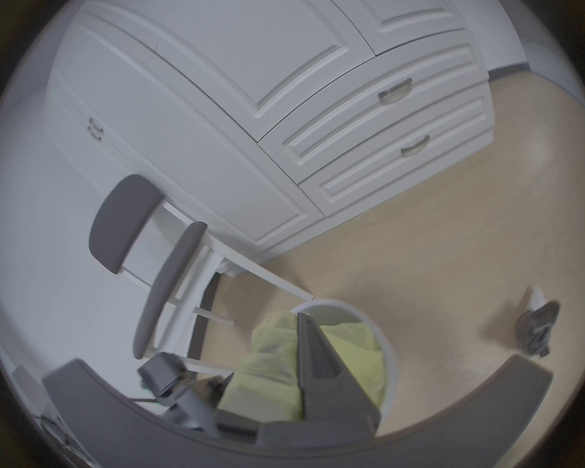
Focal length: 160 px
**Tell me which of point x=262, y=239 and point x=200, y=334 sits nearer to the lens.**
point x=262, y=239

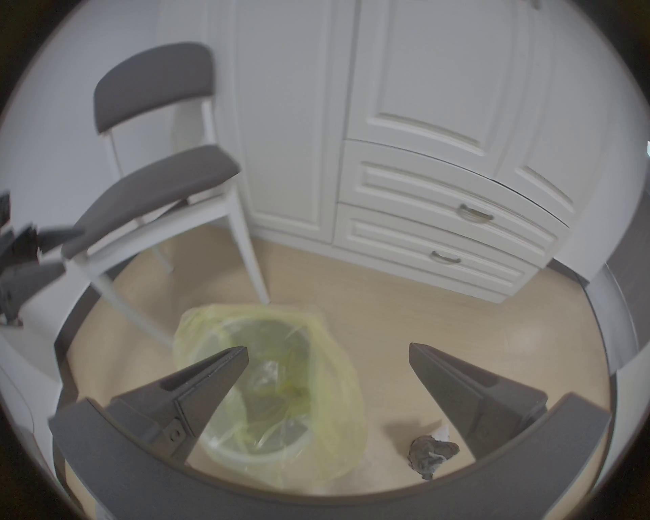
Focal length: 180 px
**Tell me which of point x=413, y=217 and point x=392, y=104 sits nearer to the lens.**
point x=392, y=104

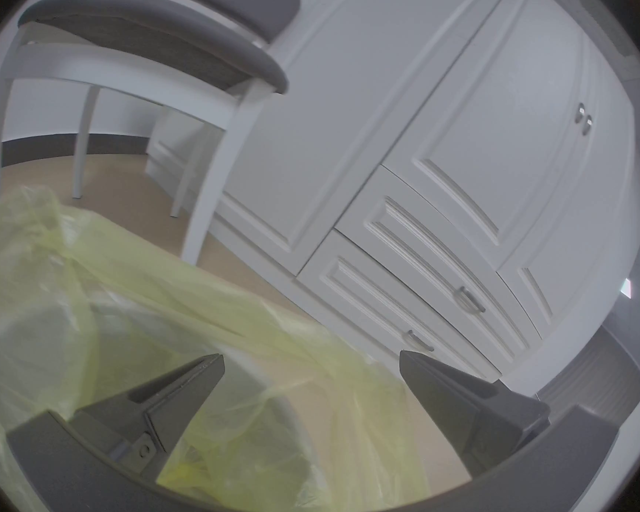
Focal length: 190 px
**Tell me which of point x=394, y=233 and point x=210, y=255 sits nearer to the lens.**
point x=394, y=233

